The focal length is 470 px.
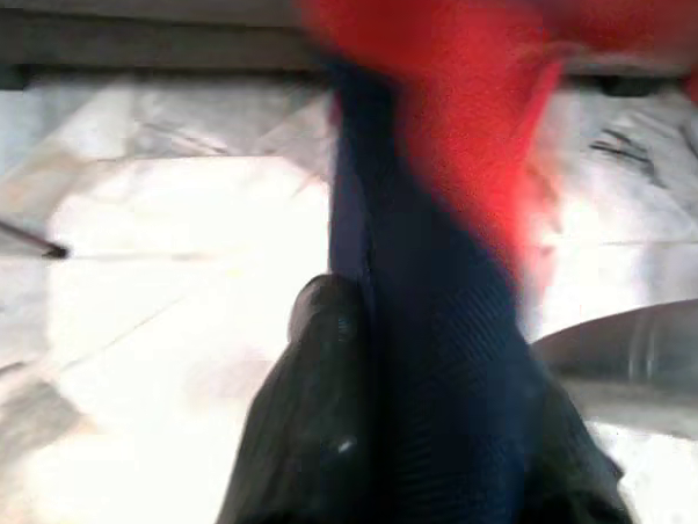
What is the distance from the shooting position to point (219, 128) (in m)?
1.06

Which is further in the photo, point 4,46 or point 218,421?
point 4,46

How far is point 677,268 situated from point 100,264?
117.6 cm

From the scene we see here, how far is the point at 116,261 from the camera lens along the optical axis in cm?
89.2

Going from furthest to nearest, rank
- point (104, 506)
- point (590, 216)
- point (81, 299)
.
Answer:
point (590, 216) > point (81, 299) > point (104, 506)

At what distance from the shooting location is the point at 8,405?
76.1 centimetres

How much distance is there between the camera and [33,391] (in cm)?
77.3

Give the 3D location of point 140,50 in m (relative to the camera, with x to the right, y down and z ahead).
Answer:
(-0.425, -0.433, 0.964)

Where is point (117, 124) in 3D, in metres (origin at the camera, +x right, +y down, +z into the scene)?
(-0.509, -0.303, 1.040)

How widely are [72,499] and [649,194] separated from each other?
130.0 cm

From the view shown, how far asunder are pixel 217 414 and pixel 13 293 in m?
0.44

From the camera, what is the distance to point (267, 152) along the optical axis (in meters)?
1.04

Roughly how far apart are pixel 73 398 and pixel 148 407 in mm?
123

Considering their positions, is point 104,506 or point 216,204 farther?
point 216,204

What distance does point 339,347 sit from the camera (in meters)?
0.06

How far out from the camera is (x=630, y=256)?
3.236 ft

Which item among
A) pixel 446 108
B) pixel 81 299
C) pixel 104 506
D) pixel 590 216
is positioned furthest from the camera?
pixel 590 216

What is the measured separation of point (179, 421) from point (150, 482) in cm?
9.6

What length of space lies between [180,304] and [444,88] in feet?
2.84

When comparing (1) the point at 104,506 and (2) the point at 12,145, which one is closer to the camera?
(1) the point at 104,506

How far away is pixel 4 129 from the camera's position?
3.307ft

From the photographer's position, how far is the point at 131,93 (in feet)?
3.56

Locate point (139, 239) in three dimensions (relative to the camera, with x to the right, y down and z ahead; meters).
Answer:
(-0.406, -0.044, 0.917)
